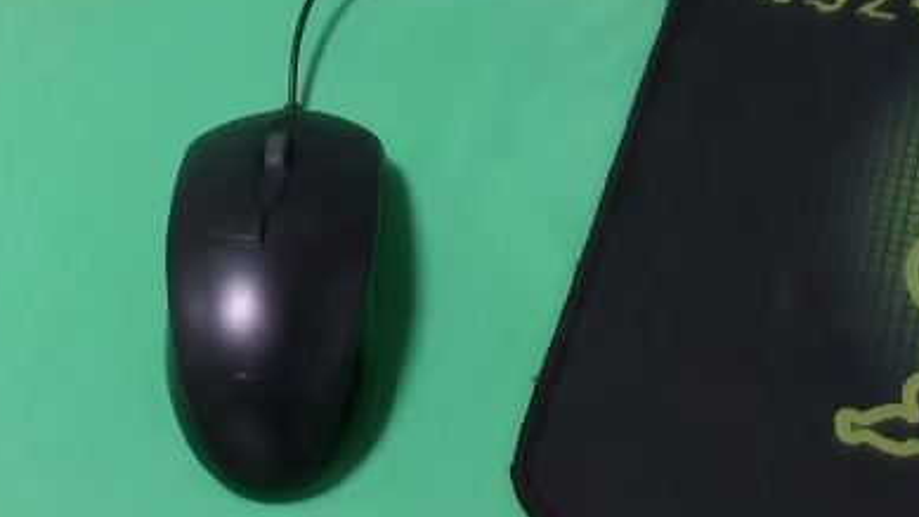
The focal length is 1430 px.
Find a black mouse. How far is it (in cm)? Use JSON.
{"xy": [272, 244], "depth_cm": 36.6}
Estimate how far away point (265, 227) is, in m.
0.37
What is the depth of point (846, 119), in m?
0.41
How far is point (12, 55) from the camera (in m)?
0.46
